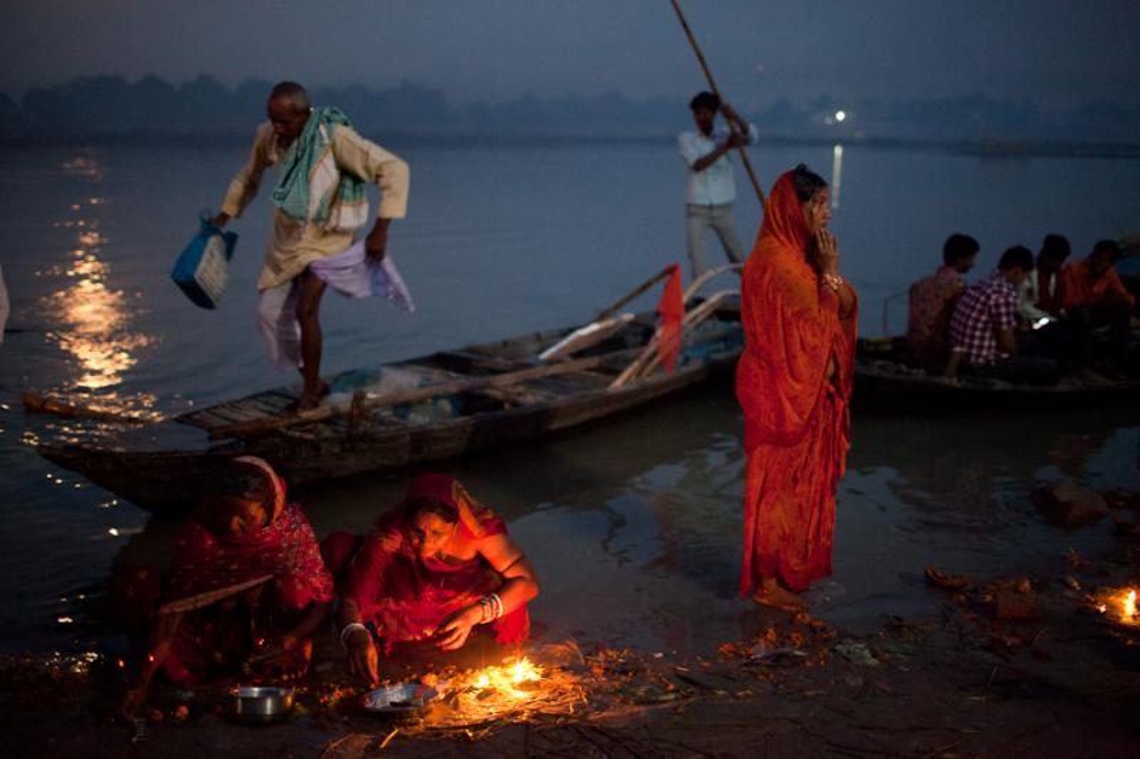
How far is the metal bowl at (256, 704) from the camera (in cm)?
323.0
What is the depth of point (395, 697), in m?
3.350
